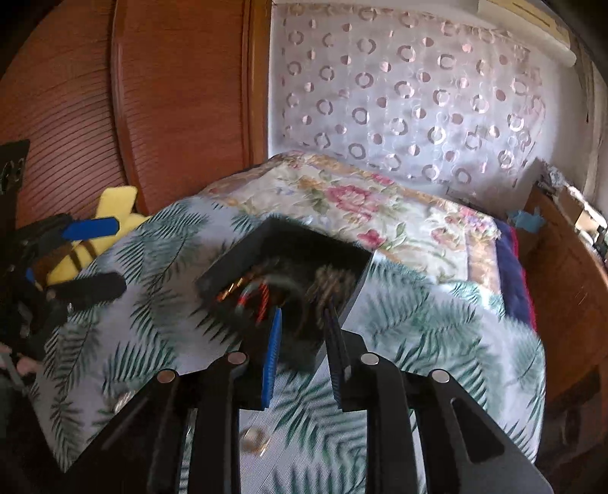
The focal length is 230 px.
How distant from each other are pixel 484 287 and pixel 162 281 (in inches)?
34.46

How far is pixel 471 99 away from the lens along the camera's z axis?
3.585 ft

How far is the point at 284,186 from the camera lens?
1046mm

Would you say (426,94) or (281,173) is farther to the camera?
(426,94)

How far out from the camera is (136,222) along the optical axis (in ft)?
1.803

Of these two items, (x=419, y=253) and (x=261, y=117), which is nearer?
(x=419, y=253)

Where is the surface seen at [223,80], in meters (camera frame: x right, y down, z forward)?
(-0.388, -0.853, 0.850)

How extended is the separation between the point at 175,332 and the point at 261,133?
87.23 inches

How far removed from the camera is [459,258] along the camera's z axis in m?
0.745

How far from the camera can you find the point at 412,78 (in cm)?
124.1

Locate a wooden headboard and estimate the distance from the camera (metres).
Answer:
(171, 95), 0.668 metres

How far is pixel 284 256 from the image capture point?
0.921 feet

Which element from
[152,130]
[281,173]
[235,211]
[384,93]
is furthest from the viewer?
[384,93]

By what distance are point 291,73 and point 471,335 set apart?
2.255 m

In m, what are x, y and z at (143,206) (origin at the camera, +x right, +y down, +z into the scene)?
(-0.659, -0.207, 0.788)

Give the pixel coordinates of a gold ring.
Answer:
(255, 439)

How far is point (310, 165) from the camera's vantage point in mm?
1233

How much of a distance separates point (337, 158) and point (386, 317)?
1988 mm

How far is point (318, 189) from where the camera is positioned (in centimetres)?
107.1
